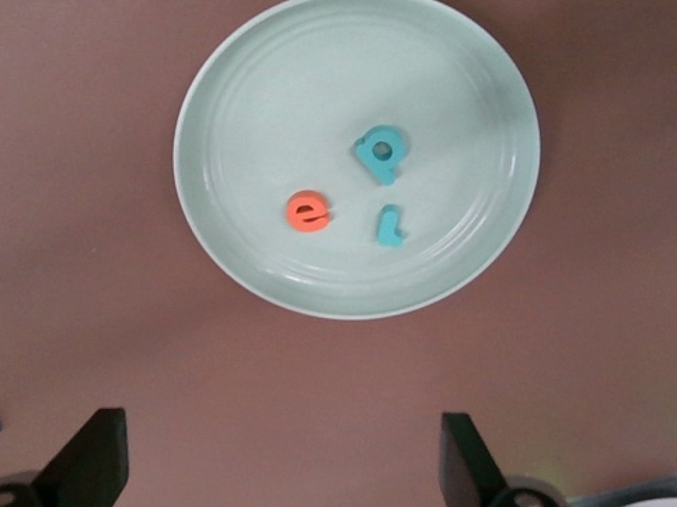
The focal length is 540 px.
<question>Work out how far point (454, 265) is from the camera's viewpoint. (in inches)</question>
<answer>approximately 13.4 in</answer>
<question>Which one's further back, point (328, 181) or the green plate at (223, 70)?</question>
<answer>point (328, 181)</answer>
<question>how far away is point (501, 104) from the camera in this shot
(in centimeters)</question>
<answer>approximately 28.8 cm</answer>
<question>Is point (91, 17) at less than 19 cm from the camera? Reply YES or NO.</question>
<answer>NO</answer>
